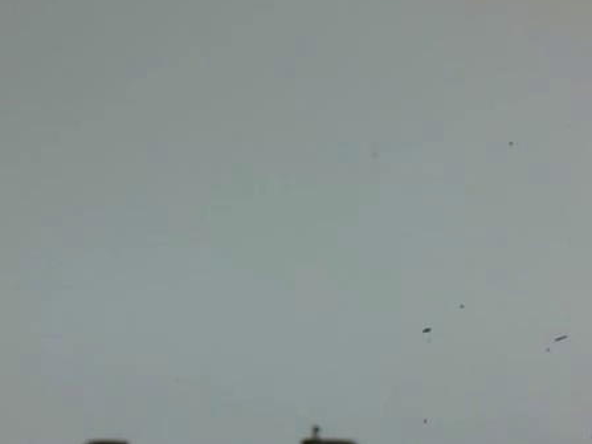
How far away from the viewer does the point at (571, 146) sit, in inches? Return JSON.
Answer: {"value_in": 14.8}
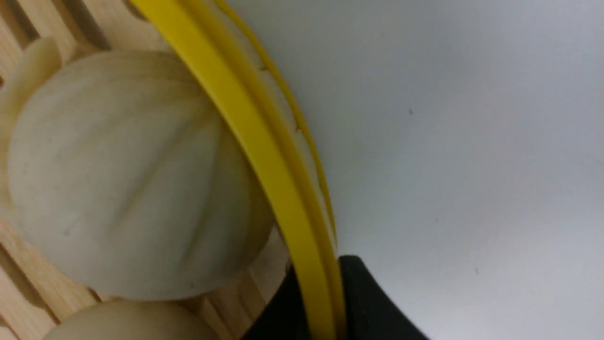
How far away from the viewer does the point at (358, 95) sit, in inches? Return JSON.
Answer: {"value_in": 5.1}
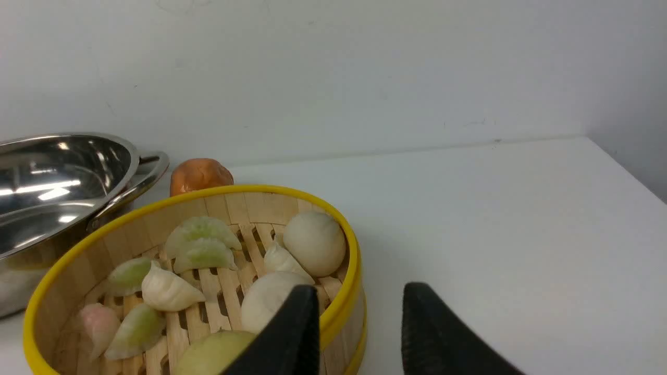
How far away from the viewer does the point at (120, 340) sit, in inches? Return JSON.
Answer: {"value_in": 12.5}
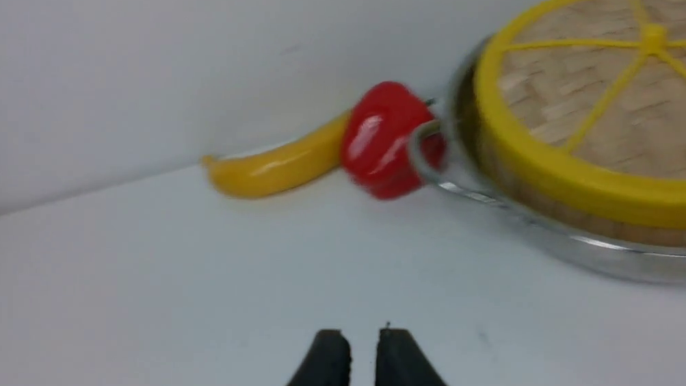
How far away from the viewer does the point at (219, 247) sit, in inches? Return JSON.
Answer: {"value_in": 19.5}
